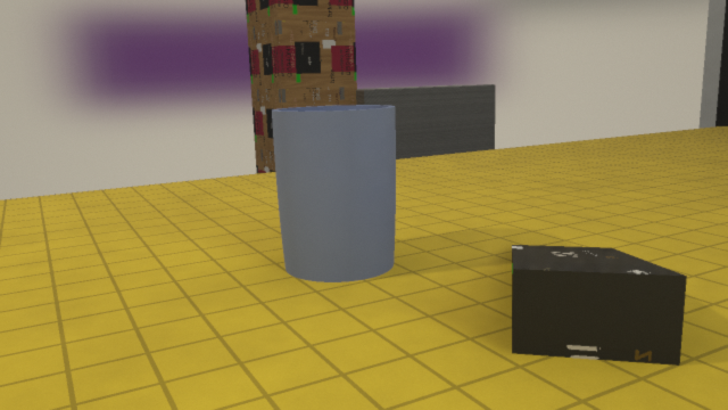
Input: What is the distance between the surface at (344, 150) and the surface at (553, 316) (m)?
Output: 0.14 metres
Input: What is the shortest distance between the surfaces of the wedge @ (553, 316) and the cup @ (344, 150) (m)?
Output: 0.07 metres
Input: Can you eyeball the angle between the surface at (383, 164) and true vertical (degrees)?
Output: 1°
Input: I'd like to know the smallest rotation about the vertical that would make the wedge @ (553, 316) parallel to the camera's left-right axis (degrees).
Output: 77°
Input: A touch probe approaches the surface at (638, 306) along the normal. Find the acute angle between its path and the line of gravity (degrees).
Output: 90°
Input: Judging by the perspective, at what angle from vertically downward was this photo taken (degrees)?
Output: 78°
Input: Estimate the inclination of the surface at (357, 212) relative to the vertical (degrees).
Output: 2°
